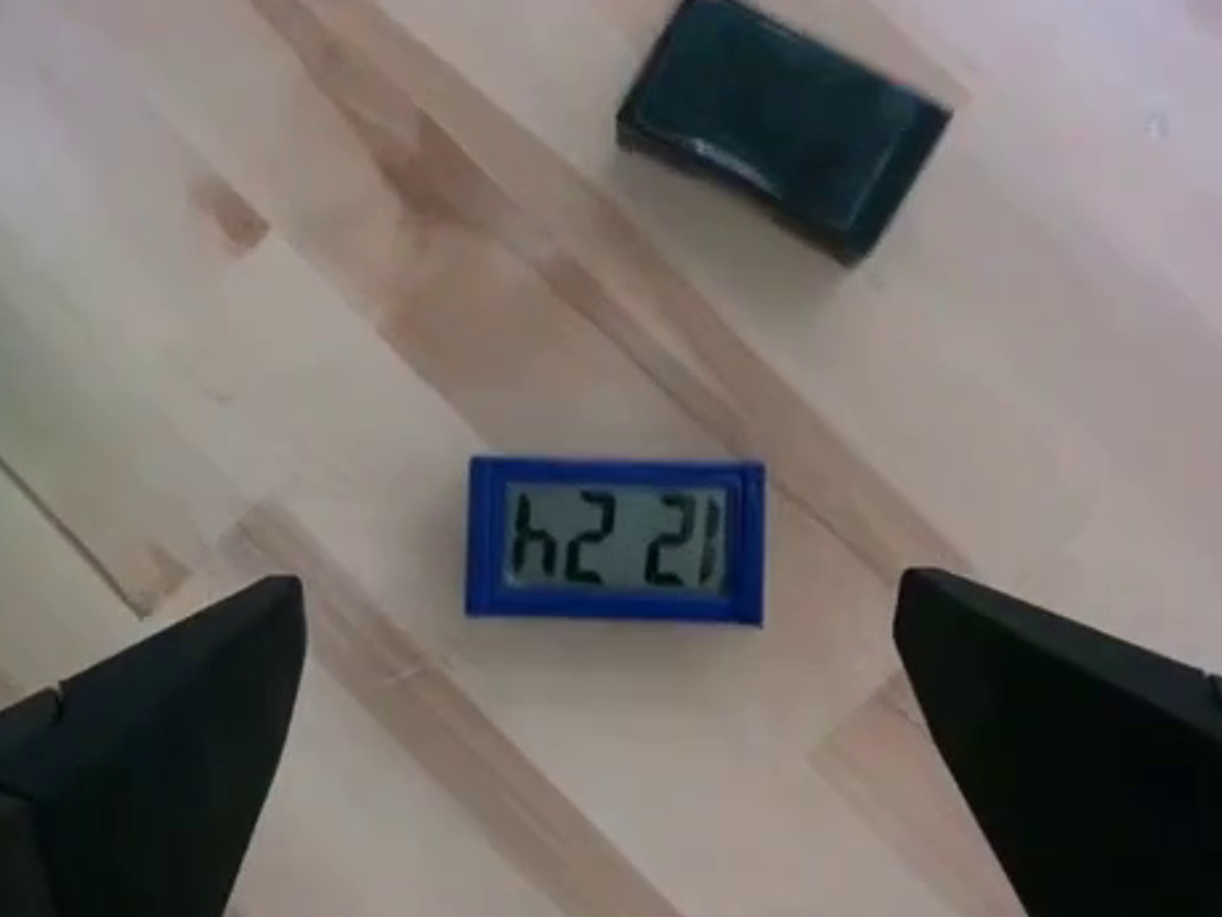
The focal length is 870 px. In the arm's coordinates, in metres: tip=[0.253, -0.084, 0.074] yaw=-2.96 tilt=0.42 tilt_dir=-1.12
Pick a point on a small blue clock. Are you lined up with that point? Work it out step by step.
Small blue clock: at (617, 540)
Spot straight below the gripper: (635, 577)
Error right in the picture ≈ -0.004 m
Error up in the picture ≈ 0.008 m
Picture right, in the arm's axes = (cos(yaw), sin(yaw)) = (cos(-2.96), sin(-2.96)) = (-0.984, -0.181)
Picture up, in the arm's axes = (-sin(yaw), cos(yaw)) = (0.181, -0.984)
Move = error right × picture right + error up × picture up = -0.004 × (-0.984, -0.181) + 0.008 × (0.181, -0.984) = (0.005, -0.007) m
Target = tip + move = (0.253, -0.084) + (0.005, -0.007) = (0.258, -0.091) m
Length of the move = √(0.005² + (-0.007)²) = 0.009 m
Lined up (within 0.02 m)? 0.009 < 0.02, so yes
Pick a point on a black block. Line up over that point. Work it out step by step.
Black block: at (785, 120)
Spot straight below the gripper: (635, 577)
Error right in the picture ≈ 0.030 m
Error up in the picture ≈ 0.094 m
Picture right, in the arm's axes = (cos(yaw), sin(yaw)) = (cos(-2.96), sin(-2.96)) = (-0.984, -0.181)
Picture up, in the arm's axes = (-sin(yaw), cos(yaw)) = (0.181, -0.984)
Move = error right × picture right + error up × picture up = 0.030 × (-0.984, -0.181) + 0.094 × (0.181, -0.984) = (-0.013, -0.098) m
Target = tip + move = (0.253, -0.084) + (-0.013, -0.098) = (0.240, -0.182) m
Length of the move = √((-0.013)² + (-0.098)²) = 0.099 m
Lined up to begin with (within 0.02 m)? 0.099 ≥ 0.02, so no
